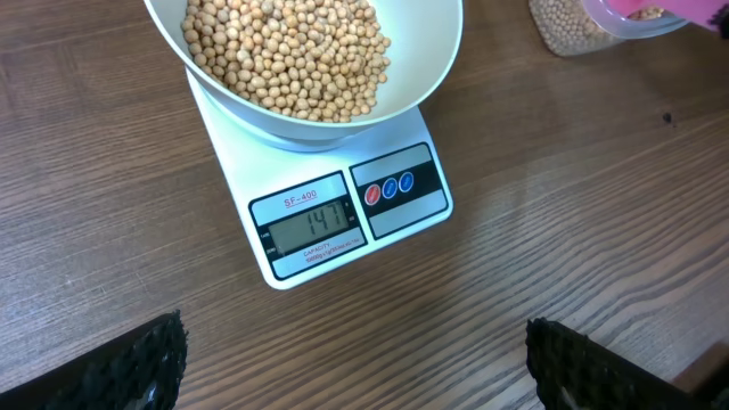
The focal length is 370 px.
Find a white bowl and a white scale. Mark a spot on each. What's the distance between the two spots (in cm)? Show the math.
White bowl: pixel (422, 23), depth ≈ 23.9 cm
White scale: pixel (333, 203), depth ≈ 25.8 cm
Gap across the image ≈ 13.1 cm
Depth gap = 25.8 − 23.9 = 1.9 cm
Total distance = √(gap across the image² + depth gap²) = √(13.1² + 1.9²) = 13.2 cm
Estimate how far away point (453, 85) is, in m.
0.329
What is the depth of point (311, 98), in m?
0.229
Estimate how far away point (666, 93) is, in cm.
42.1
